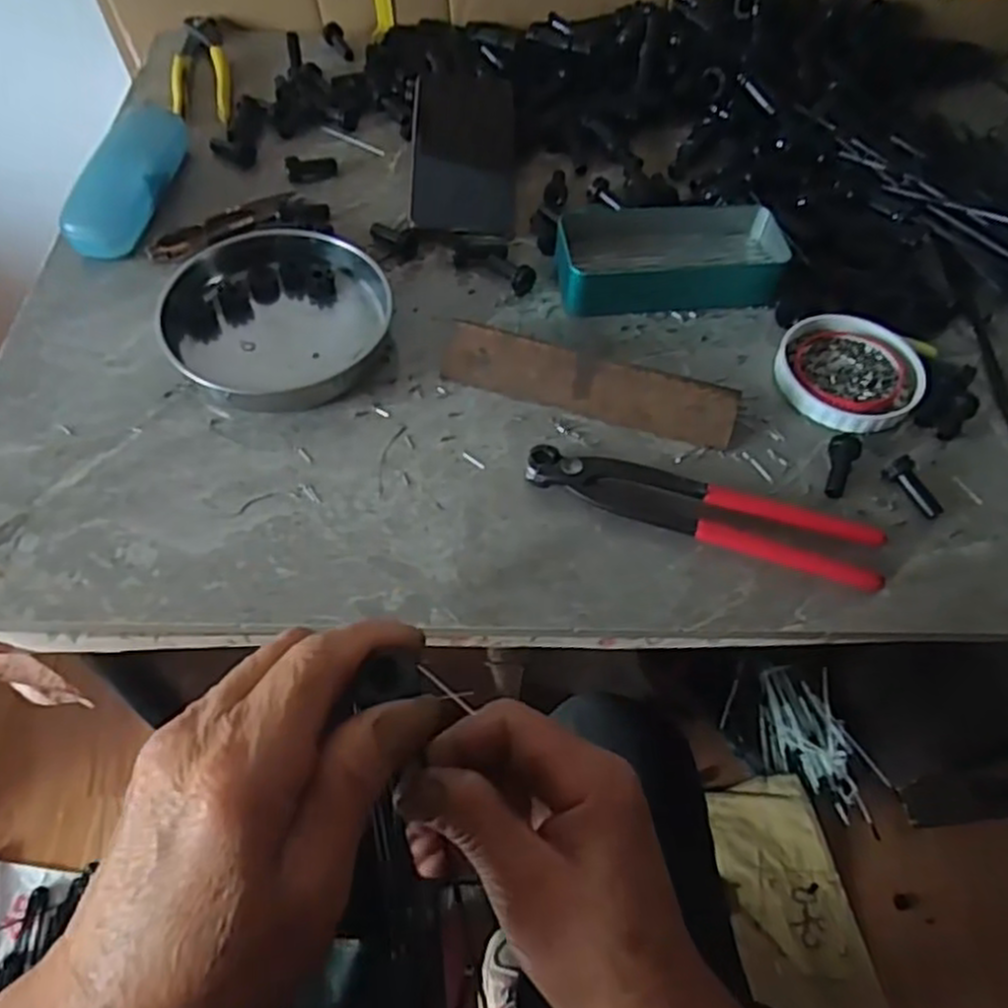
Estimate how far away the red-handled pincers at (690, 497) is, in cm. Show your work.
Opposite edges: (525, 472), (878, 574)
Physical size across the view ≈ 20.3 cm
Size in the image = sqrt((878 - 525)^2 + (574 - 472)^2) = 367 px
Focal length ≈ 770 px
Distance from the camera = focal length * physical size / size in the image = 770 * 20.3 / 367 = 42.6 cm
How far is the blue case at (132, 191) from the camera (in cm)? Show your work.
Opposite edges: (165, 108), (83, 255)
Physical size across the view ≈ 12.2 cm
Size in the image = sqrt((165 - 83)^2 + (255 - 108)^2) = 168 px
Distance from the camera = focal length * physical size / size in the image = 770 * 12.2 / 168 = 55.9 cm
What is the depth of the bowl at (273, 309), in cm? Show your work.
Opposite edges: (154, 316), (393, 316)
Physical size across the view ≈ 15.1 cm
Size in the image = 393 - 154 = 239 px
Distance from the camera = focal length * physical size / size in the image = 770 * 15.1 / 239 = 48.6 cm
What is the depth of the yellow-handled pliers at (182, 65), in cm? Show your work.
Opposite edges: (217, 22), (217, 119)
Physical size across the view ≈ 8.3 cm
Size in the image = 119 - 22 = 97 px
Distance from the camera = focal length * physical size / size in the image = 770 * 8.3 / 97 = 65.9 cm
